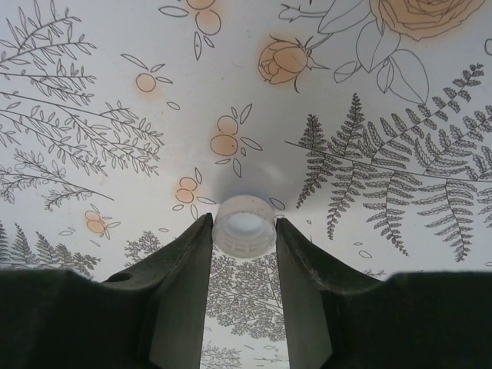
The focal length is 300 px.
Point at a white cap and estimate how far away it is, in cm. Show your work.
Position in the image: (243, 232)
Opposite edges: (244, 195), (244, 257)
Span in pixels = 257 - 195 = 62 px
Physical span: about 3.1 cm
Depth = focal length * physical span / span in pixels = 300 * 3.1 / 62 = 15.0 cm
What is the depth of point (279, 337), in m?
0.218
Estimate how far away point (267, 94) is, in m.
0.127
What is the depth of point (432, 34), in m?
0.110
